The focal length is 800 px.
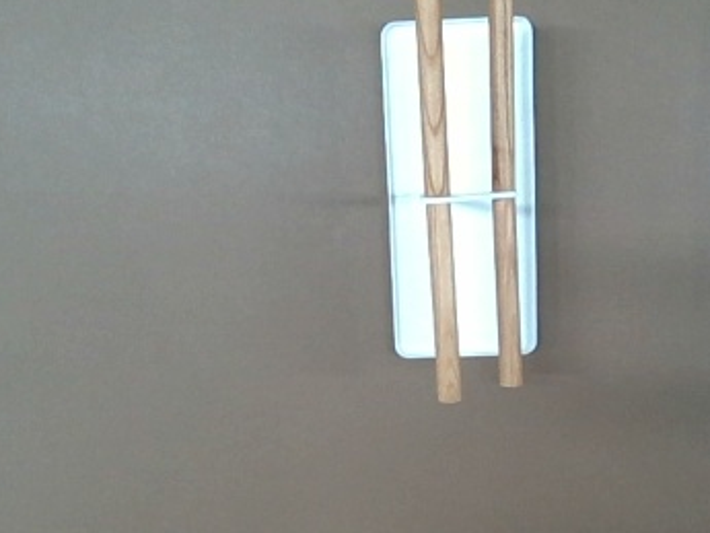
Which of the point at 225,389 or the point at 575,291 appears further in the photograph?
the point at 225,389

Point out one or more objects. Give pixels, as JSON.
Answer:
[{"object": "rack", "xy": [459, 186]}]

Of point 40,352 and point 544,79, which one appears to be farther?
point 40,352

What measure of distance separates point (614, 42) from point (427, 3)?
0.181 meters

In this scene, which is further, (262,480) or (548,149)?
(262,480)

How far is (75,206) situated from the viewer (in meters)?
0.614

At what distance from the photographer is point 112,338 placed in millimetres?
622

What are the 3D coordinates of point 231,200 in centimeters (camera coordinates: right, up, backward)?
(-8.9, 4.7, -60.1)

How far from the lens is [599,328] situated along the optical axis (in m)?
0.579

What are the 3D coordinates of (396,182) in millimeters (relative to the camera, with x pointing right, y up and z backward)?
(31, 60, -579)

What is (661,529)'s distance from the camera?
589mm

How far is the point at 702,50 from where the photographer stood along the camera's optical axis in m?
0.551

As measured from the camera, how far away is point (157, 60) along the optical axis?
0.596 metres

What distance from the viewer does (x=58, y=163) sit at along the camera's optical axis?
2.007 feet

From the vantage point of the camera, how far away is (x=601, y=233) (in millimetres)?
572

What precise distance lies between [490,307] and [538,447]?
0.412 ft

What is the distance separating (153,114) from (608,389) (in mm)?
391

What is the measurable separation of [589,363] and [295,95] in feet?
0.955
